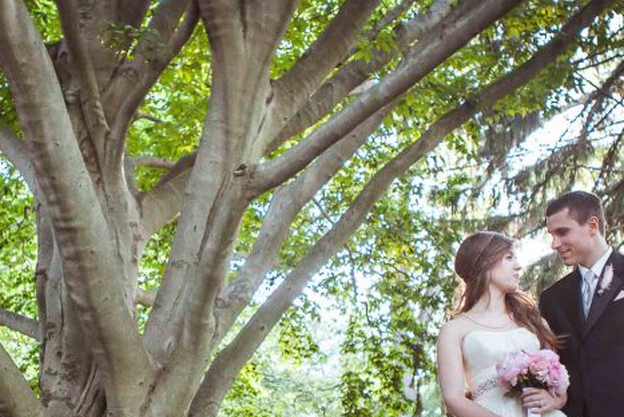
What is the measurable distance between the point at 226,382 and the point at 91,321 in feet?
6.39

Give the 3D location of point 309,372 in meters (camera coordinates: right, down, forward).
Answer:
(-0.13, 6.98, 31.42)

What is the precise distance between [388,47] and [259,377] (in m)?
7.54

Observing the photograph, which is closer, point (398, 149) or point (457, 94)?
point (457, 94)

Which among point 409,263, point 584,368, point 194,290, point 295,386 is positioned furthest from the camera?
point 295,386

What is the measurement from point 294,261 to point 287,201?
143 inches

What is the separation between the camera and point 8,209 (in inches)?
392

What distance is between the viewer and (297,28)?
7444 mm

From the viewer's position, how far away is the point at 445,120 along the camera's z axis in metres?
5.32

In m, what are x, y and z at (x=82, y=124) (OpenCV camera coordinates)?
(-1.69, -0.60, 5.53)

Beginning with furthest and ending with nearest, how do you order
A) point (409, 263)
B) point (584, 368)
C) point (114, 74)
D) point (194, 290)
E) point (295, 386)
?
point (295, 386)
point (409, 263)
point (114, 74)
point (194, 290)
point (584, 368)

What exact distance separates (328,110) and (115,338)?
2.25m

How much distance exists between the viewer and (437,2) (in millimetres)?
6749

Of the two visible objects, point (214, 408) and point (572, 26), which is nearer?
point (572, 26)

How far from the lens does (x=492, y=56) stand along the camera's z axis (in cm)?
693

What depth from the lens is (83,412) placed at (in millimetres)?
5360

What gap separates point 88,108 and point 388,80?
2332 mm

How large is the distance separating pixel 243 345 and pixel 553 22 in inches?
149

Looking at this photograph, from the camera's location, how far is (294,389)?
97.4ft

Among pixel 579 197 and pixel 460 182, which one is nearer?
pixel 579 197

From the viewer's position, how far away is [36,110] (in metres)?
4.14

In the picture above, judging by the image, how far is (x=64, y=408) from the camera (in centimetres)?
537

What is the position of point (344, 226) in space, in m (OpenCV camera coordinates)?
(0.26, 0.17, 6.42)
